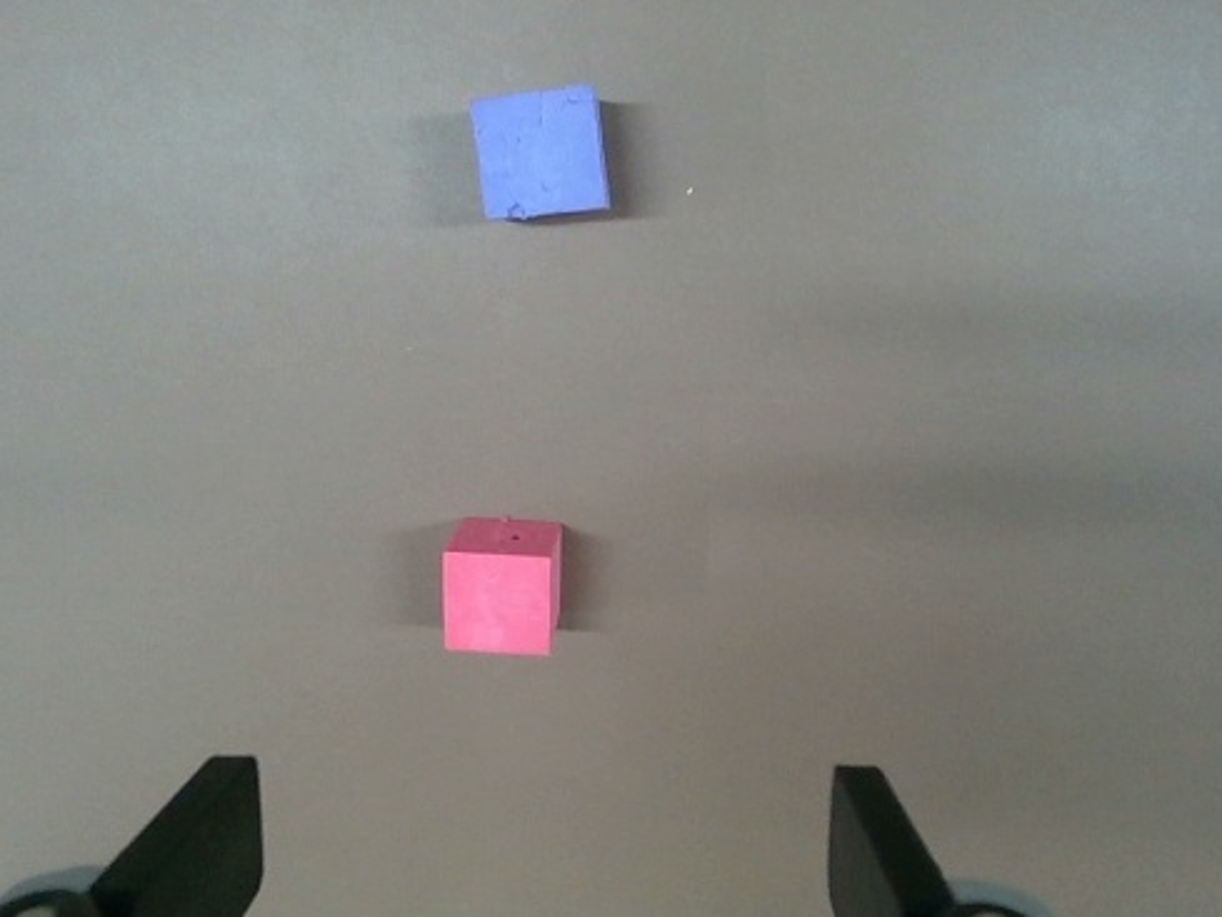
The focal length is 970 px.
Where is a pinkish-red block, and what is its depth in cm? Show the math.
Location: (503, 565)
Edges: (502, 518), (502, 653)
Span in pixels = 653 - 518 = 135 px
Real span ~ 8.0 cm
Distance from the camera = focal length * real span / span in pixels = 970 * 8.0 / 135 = 57.5 cm
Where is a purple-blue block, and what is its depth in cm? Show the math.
Location: (541, 143)
Edges: (533, 93), (548, 214)
Span in pixels = sqrt((548 - 533)**2 + (214 - 93)**2) = 122 px
Real span ~ 5.8 cm
Distance from the camera = focal length * real span / span in pixels = 970 * 5.8 / 122 = 46.1 cm
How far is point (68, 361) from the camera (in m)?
0.575
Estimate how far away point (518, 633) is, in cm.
54.0
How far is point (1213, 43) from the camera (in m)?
0.504
